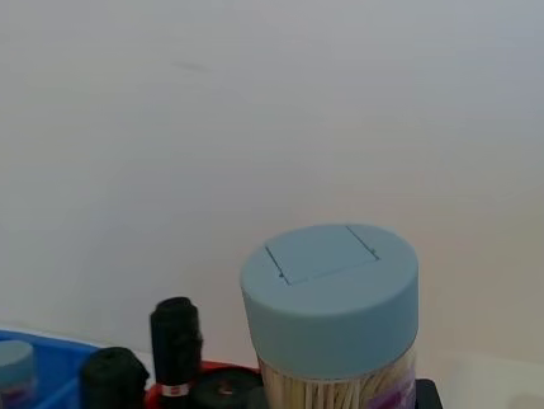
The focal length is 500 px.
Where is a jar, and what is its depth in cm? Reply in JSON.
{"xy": [329, 290], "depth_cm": 12.2}
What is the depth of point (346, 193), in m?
0.512
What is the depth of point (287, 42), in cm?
48.3
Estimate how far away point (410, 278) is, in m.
0.125
